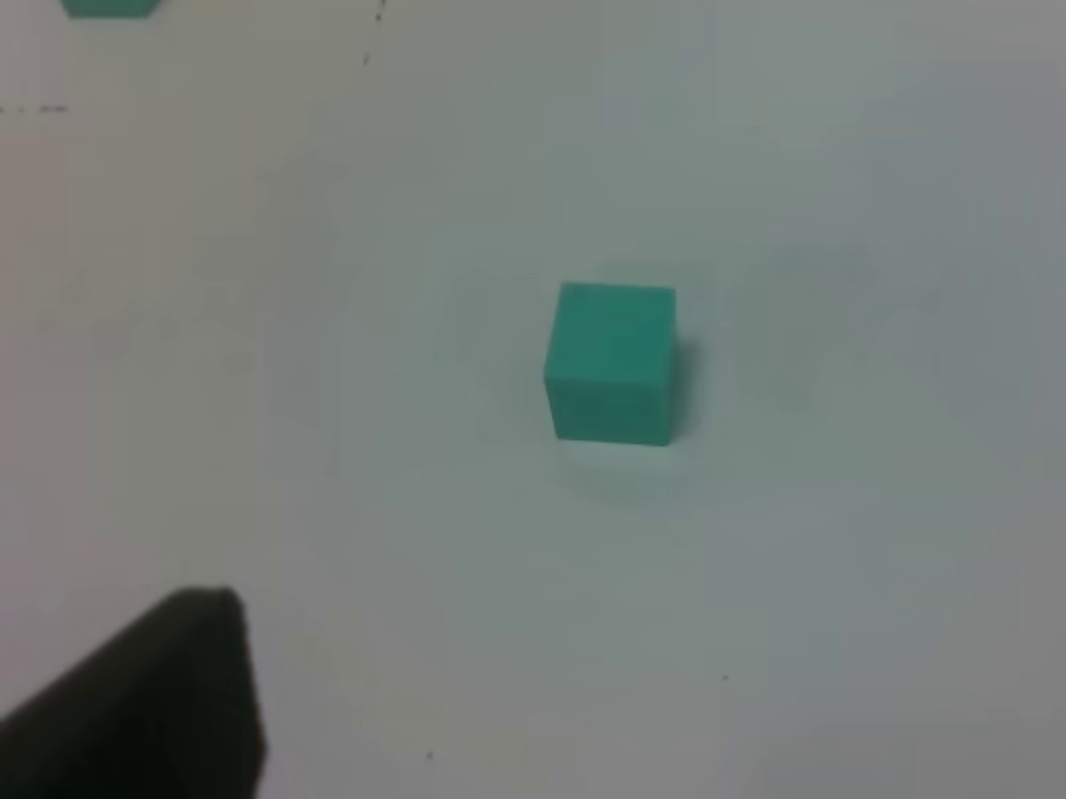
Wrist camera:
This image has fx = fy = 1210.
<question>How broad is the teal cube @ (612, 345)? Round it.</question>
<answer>Somewhere near 4 cm.</answer>
